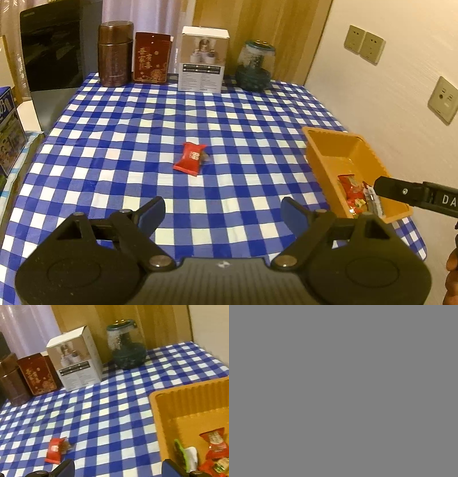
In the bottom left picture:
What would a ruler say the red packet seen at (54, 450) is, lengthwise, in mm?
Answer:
Looks like 66 mm.
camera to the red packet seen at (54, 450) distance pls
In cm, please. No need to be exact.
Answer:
The depth is 46 cm.
